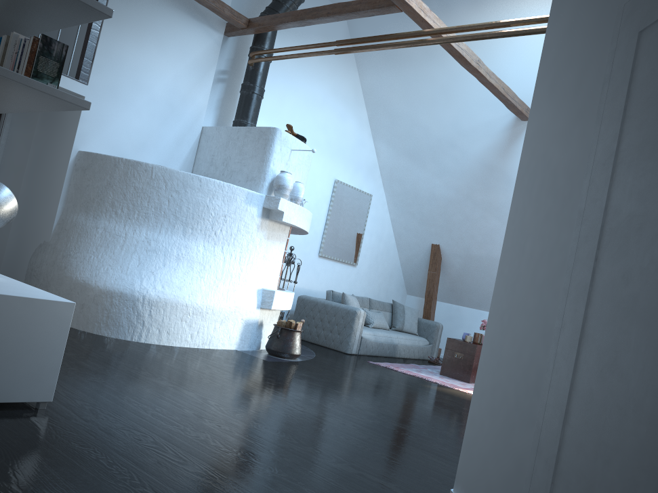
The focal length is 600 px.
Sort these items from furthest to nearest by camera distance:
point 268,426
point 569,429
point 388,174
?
1. point 388,174
2. point 268,426
3. point 569,429

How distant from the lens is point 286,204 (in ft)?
20.3

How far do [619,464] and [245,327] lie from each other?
481 centimetres

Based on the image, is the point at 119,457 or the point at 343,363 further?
the point at 343,363

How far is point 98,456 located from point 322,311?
5860 millimetres

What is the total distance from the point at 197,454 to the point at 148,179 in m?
3.58

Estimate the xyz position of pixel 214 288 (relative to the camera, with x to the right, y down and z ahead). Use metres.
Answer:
(-1.09, 0.40, 5.71)

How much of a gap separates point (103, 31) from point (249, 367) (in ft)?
11.7

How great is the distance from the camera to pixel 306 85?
331 inches

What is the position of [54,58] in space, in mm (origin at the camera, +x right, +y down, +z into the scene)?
(-1226, -840, 2693)

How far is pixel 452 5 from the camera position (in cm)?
775

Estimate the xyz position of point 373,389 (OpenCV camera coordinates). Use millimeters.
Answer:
(402, 1288, 5393)

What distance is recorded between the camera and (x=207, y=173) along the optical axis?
6734 millimetres

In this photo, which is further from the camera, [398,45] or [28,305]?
[398,45]

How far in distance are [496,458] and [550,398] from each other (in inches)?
18.7

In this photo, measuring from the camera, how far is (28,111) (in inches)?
123

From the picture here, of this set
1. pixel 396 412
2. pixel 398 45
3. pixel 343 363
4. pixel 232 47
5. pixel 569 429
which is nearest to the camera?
pixel 569 429

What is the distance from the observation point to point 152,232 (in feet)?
18.4

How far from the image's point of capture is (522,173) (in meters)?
2.74

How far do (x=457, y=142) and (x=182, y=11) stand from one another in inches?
166

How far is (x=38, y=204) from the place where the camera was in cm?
605

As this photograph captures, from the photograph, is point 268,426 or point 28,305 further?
point 268,426

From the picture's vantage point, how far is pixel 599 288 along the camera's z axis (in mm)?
1878
